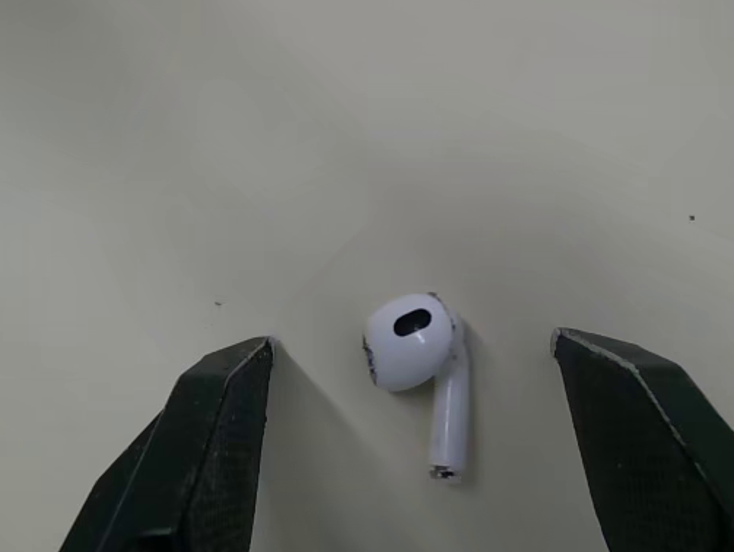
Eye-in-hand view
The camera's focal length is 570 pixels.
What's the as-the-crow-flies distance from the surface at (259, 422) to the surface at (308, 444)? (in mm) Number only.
12
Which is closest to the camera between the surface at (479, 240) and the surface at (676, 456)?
surface at (676, 456)
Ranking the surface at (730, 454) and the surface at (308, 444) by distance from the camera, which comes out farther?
surface at (308, 444)
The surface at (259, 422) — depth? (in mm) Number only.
94
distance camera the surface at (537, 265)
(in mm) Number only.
111
